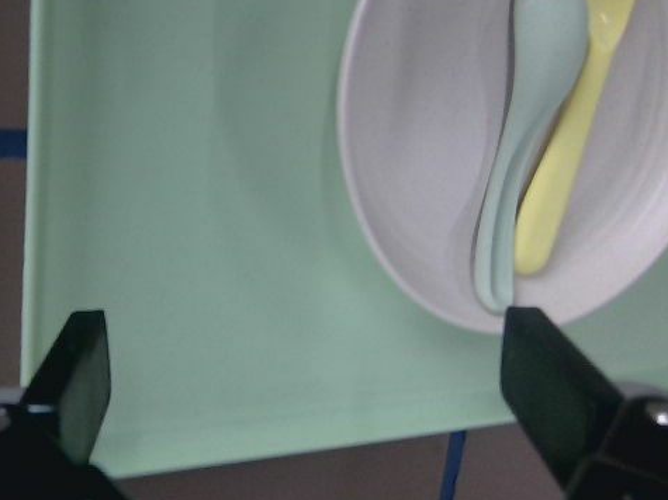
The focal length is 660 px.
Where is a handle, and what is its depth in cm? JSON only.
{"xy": [549, 190], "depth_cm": 28.0}
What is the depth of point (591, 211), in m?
0.30
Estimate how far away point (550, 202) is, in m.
0.28
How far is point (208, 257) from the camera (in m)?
0.24
